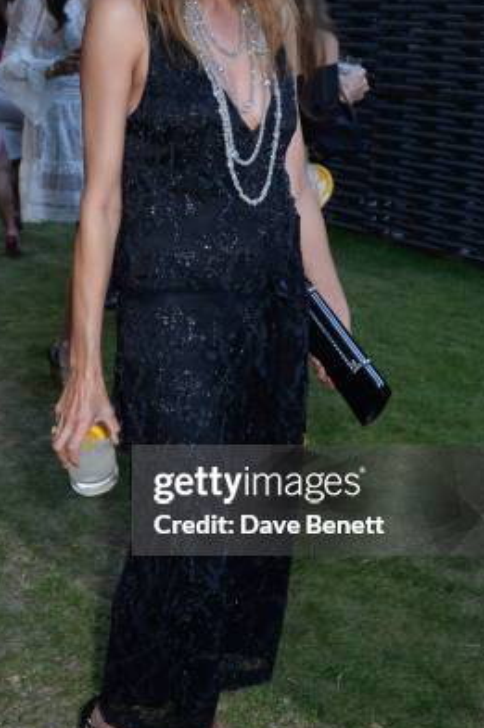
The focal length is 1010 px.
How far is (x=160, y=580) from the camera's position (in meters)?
2.12

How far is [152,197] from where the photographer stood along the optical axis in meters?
2.01

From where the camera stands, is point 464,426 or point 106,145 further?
point 464,426

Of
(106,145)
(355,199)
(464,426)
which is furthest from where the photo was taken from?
(355,199)

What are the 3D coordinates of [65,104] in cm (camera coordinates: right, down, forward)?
(-89, -130, 501)

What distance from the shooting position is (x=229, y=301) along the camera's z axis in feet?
6.89

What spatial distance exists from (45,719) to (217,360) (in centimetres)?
118

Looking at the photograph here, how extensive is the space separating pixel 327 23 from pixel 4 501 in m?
2.25

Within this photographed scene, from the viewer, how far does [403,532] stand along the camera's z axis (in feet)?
12.2

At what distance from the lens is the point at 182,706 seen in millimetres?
2239

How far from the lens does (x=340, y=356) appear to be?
2.33m

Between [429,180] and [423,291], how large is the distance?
4.44 ft

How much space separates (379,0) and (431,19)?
647 mm

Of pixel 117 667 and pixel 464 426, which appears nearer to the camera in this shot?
pixel 117 667

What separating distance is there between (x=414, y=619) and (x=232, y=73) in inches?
74.3

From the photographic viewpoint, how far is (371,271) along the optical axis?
24.3ft

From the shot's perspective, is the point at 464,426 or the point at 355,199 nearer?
the point at 464,426

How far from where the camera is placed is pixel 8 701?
273cm

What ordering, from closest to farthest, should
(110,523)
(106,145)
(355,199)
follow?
(106,145), (110,523), (355,199)

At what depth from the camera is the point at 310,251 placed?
7.90ft

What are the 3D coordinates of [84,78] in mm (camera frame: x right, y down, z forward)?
(-305, -553, 1929)

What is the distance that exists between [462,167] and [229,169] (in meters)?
5.84

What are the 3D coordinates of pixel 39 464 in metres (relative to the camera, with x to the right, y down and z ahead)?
(-0.82, 0.41, 4.14)
